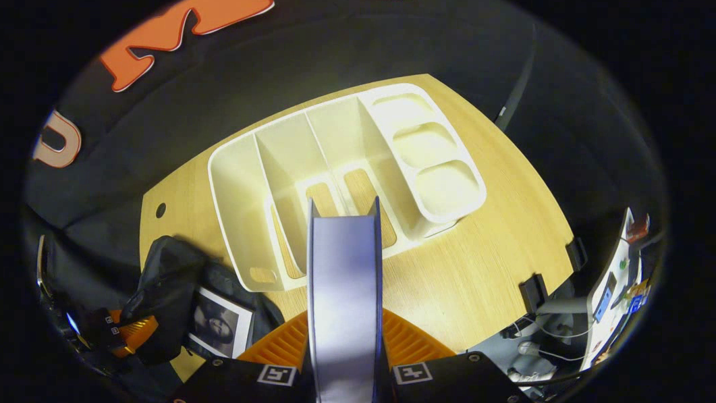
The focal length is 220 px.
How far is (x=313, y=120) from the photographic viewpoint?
0.296 m

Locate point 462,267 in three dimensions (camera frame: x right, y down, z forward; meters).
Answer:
(0.193, 0.130, 0.342)

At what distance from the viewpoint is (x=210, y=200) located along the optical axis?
0.450 meters

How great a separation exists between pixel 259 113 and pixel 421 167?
46.1 centimetres

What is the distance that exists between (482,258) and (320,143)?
37.5 cm

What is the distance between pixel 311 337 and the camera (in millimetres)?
88

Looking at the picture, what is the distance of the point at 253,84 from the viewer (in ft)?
1.243

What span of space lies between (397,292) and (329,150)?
308mm

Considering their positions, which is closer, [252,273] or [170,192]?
[252,273]

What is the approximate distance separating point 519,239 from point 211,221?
69.3cm

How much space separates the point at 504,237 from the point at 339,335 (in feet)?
1.330

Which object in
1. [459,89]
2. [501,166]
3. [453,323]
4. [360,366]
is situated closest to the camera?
[360,366]

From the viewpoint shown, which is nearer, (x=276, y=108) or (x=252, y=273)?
(x=252, y=273)

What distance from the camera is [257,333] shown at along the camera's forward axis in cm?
29.0

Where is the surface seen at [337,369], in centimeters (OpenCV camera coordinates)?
(-0.9, 9.9, 7.9)

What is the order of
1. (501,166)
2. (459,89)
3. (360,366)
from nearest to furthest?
1. (360,366)
2. (501,166)
3. (459,89)

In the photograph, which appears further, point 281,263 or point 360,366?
point 281,263

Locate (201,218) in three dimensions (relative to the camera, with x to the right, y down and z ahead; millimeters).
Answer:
(-387, 37, 431)

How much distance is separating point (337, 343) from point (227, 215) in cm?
27.9

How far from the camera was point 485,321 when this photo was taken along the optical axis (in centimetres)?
29.0

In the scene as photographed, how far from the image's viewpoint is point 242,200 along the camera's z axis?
1.141ft

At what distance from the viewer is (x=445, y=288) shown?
0.330m

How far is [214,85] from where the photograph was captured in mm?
322
